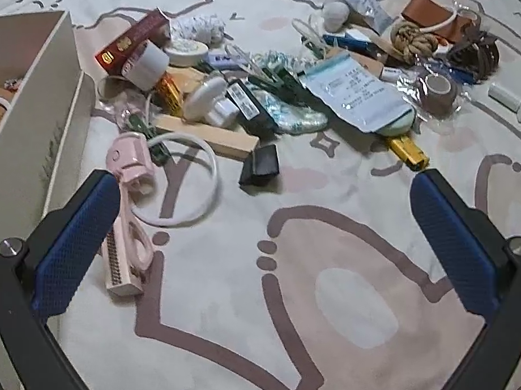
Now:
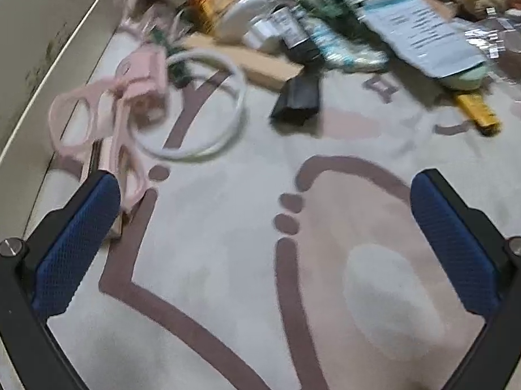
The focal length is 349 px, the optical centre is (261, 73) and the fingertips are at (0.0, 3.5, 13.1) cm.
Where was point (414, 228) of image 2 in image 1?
[367, 251]
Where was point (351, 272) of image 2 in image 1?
[321, 291]
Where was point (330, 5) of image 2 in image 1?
[275, 76]
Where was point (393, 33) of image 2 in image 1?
[331, 97]
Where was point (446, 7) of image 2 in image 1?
[376, 60]
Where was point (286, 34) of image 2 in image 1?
[242, 109]
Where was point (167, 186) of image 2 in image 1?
[169, 247]
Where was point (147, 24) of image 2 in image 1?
[123, 109]
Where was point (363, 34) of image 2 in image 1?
[306, 98]
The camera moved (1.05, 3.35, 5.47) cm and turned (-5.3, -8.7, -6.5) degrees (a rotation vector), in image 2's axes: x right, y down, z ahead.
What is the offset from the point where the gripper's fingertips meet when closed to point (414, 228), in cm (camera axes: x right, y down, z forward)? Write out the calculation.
Same point in image 1: (367, 251)
Lens distortion: too large to triangulate
Depth ≈ 15.8 cm
Right of the camera ≈ 8.0 cm
Down from the camera ≈ 8.2 cm
From the fingertips = (right, down, depth) - fingertips = (8.0, 8.2, 15.8) - (0.0, 3.5, 13.1) = (8.0, 4.7, 2.7) cm
If I closed now, would that point be between the fingertips? no
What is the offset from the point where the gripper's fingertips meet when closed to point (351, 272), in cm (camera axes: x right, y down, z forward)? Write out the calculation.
Same point in image 1: (321, 291)
Lens distortion: too large to triangulate
Depth ≈ 14.3 cm
Right of the camera ≈ 4.3 cm
Down from the camera ≈ 9.5 cm
From the fingertips = (right, down, depth) - fingertips = (4.3, 9.5, 14.3) - (0.0, 3.5, 13.1) = (4.3, 6.0, 1.2) cm
If I closed now, would that point be between the fingertips? no
